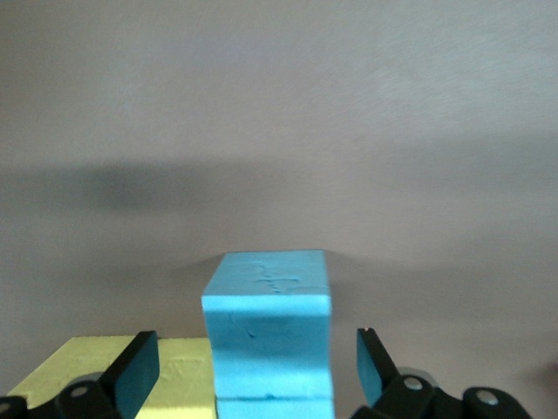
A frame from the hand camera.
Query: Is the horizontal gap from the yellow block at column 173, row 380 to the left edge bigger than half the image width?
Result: no
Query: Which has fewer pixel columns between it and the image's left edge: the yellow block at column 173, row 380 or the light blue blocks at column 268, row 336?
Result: the yellow block
